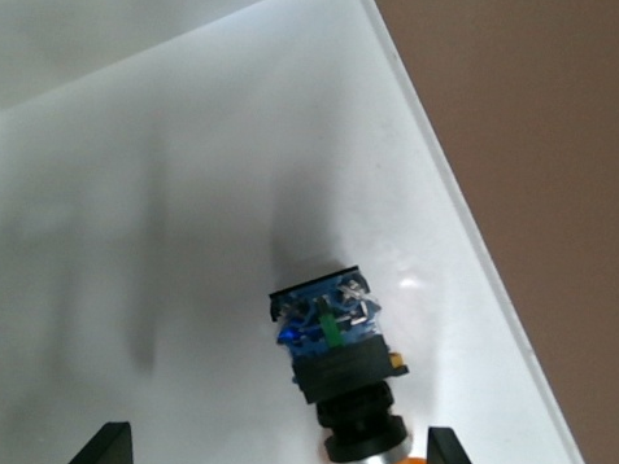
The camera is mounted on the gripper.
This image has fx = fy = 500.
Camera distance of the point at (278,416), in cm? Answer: About 19.2 centimeters.
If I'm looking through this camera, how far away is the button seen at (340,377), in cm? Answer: About 17.0 centimeters.
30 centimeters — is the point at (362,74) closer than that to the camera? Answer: Yep.
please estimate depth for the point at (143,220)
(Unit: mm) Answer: About 201 millimeters.
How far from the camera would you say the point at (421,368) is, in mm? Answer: About 192 millimeters.
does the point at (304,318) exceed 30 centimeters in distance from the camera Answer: Nope.
